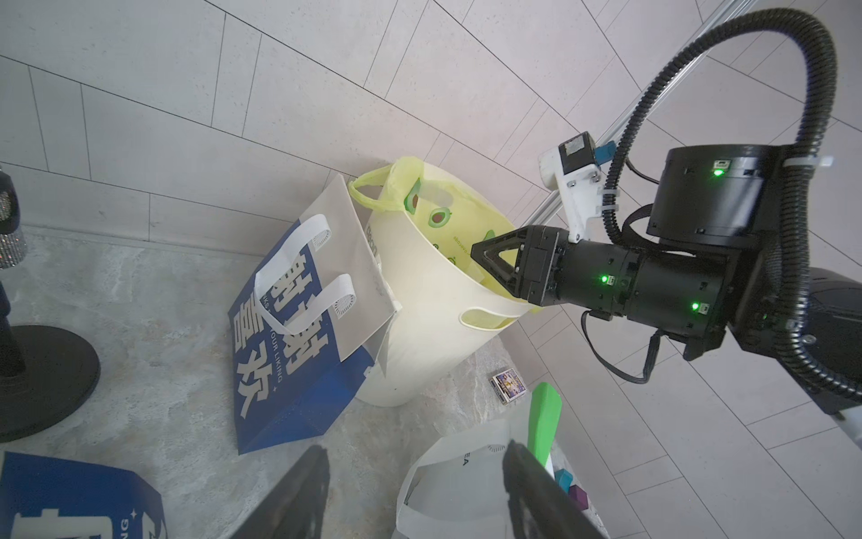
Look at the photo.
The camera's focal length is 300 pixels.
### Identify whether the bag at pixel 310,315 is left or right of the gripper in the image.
left

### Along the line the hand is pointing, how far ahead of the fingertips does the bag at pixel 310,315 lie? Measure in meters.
roughly 0.202 m

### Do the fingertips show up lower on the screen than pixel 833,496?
no

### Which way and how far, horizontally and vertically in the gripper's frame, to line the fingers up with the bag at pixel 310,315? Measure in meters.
0.113 m to the left, 0.081 m down

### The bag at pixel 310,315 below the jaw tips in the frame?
no

